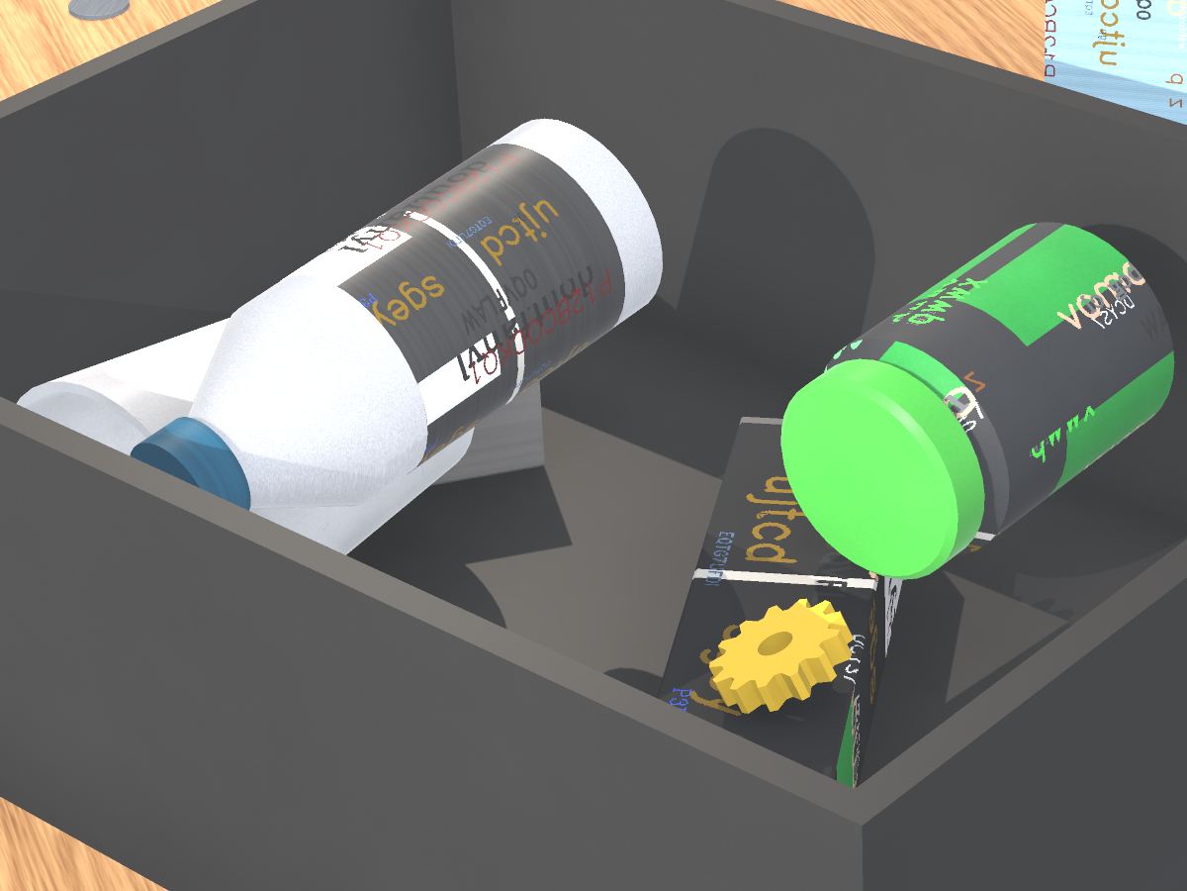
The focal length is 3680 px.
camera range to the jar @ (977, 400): 92 cm
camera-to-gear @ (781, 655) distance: 90 cm
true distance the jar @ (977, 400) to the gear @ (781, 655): 8 cm
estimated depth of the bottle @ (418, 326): 92 cm
